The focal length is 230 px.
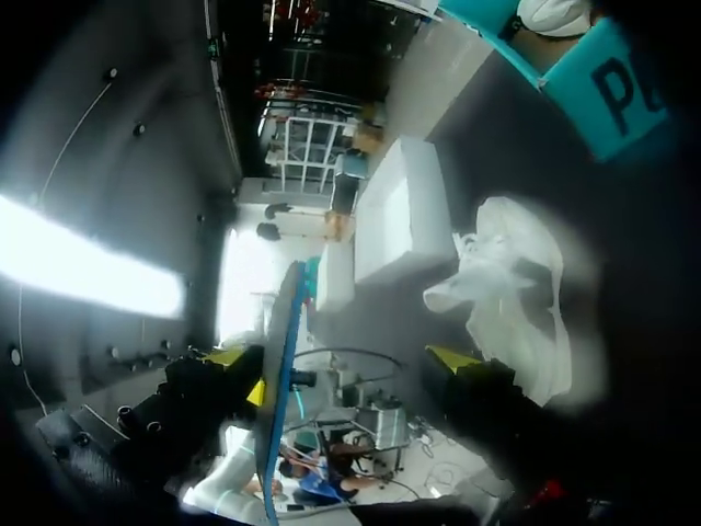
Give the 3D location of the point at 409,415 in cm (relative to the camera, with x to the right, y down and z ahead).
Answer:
(56.9, 131.5, 164.0)

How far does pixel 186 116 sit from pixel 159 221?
1602mm

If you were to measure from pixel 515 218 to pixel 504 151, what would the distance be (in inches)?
5.58

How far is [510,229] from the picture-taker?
8.85 inches

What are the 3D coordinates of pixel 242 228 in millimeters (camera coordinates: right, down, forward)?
(-2136, -757, 4538)

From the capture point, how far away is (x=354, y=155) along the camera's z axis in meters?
3.70

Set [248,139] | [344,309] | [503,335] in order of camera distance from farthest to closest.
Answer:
[248,139] > [344,309] > [503,335]

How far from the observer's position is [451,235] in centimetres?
42.6

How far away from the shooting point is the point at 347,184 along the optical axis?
1.65 metres

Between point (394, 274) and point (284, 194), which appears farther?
point (284, 194)

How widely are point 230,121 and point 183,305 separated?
3.54 meters

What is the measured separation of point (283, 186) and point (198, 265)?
96.29 inches

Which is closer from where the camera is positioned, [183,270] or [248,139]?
[183,270]

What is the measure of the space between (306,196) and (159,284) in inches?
135.79

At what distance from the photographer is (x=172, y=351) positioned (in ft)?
10.10

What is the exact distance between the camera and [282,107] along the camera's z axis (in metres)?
2.51

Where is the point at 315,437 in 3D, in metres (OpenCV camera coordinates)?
(-0.293, 1.848, 1.950)

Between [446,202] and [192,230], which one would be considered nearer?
[446,202]

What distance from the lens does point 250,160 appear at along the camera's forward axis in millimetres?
4580

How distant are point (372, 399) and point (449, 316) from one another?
213.3 cm

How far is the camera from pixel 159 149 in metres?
2.04

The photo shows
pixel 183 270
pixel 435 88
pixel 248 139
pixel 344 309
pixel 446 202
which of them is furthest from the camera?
pixel 248 139

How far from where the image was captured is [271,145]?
3731 millimetres
